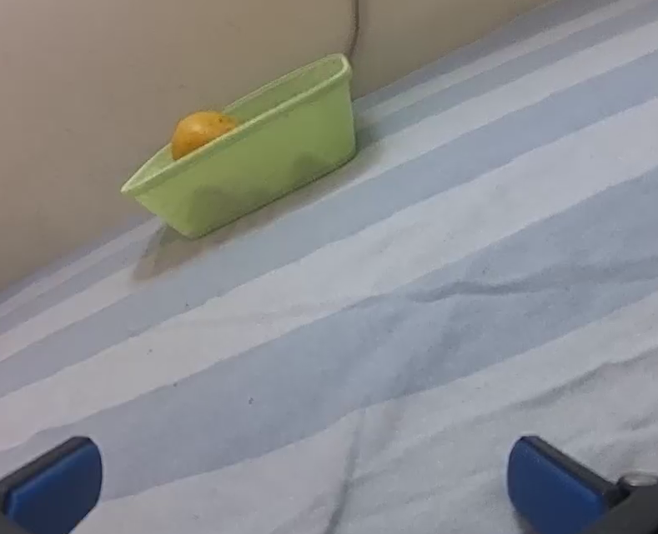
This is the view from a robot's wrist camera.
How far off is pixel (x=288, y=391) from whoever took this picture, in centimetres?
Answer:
roughly 22.4 cm
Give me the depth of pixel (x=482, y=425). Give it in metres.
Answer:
roughly 0.168 m
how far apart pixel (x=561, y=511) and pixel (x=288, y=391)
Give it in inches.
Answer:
roughly 5.2 in
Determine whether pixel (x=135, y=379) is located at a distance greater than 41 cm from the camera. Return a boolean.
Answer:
false
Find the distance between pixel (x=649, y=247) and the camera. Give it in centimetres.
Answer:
roughly 19.1 cm
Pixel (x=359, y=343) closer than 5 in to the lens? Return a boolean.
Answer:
false
